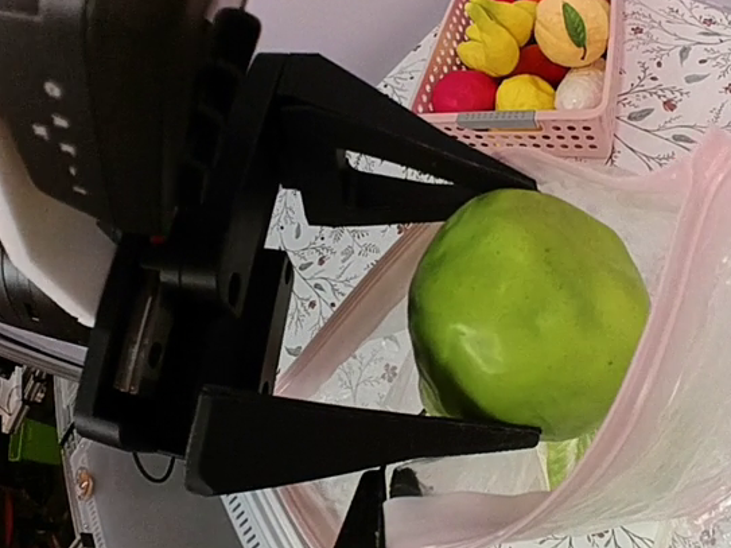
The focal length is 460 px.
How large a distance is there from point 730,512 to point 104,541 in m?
0.863

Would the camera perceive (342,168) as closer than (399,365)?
Yes

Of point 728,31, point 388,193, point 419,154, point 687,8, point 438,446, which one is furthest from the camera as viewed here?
point 687,8

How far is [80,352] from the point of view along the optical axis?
706 millimetres

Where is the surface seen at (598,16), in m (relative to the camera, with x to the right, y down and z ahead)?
(0.211, -0.232, 0.333)

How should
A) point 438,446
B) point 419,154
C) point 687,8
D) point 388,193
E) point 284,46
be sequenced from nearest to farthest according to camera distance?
point 438,446, point 419,154, point 388,193, point 687,8, point 284,46

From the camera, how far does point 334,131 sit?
116 millimetres

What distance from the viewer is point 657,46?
40.1 cm

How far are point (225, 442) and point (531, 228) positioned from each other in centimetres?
7.9

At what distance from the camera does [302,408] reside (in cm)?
8.5

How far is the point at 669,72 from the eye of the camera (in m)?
0.383

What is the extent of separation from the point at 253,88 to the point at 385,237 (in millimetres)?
418

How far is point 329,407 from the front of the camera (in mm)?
87

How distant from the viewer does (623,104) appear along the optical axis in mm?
405

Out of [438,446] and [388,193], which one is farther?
[388,193]

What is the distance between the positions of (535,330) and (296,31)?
2.074ft

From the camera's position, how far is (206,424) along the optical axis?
0.254 feet

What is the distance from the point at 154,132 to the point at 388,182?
0.112 metres

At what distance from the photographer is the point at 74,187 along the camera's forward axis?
0.050 metres

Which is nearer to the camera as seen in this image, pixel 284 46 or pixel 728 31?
pixel 728 31

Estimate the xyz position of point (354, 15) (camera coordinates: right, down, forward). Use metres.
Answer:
(-0.019, -0.389, 0.618)

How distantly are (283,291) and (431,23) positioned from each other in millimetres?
705

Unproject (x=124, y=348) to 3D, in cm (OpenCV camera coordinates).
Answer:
(-5.1, 1.6, 8.7)
